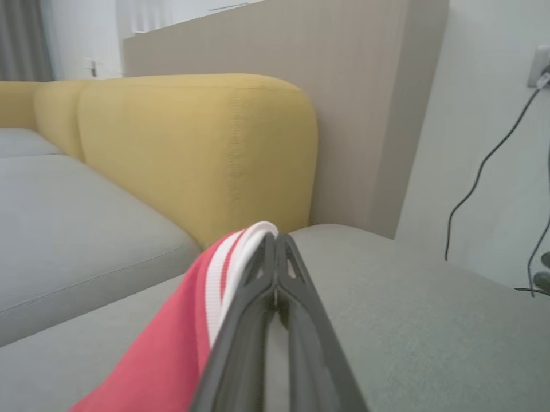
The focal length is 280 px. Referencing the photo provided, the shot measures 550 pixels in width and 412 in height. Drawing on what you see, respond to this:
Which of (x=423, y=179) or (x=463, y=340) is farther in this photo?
(x=423, y=179)

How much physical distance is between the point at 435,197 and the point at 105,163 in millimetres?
1181

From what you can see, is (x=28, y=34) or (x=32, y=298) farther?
(x=28, y=34)

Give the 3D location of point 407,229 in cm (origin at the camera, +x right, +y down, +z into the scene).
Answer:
(43.9, 7.7, 92.2)

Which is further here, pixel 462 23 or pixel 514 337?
pixel 462 23

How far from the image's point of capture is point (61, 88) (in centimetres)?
145.6

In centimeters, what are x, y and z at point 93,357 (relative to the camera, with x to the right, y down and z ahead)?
(-18.6, 15.6, 27.3)

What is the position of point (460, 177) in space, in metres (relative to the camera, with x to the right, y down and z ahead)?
(0.525, -0.082, 0.786)

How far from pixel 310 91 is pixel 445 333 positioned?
64.3 cm

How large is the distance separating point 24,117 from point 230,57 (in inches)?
82.24

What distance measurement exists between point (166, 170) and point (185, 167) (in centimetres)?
10.4

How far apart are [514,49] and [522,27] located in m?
0.046

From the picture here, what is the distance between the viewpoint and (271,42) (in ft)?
2.690

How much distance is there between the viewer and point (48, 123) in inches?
67.58

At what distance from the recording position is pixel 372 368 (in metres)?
0.281

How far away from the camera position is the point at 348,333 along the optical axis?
1.061ft

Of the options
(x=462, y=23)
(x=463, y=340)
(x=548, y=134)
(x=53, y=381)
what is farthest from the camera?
(x=462, y=23)

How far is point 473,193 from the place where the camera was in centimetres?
77.2

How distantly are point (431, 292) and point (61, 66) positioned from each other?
10.780 ft

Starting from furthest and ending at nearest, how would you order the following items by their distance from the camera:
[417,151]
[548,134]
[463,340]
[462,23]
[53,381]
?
[417,151] > [462,23] > [548,134] > [463,340] > [53,381]

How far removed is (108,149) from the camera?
3.408 ft

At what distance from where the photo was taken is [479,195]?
0.763 m

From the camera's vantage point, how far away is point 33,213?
60.5 centimetres
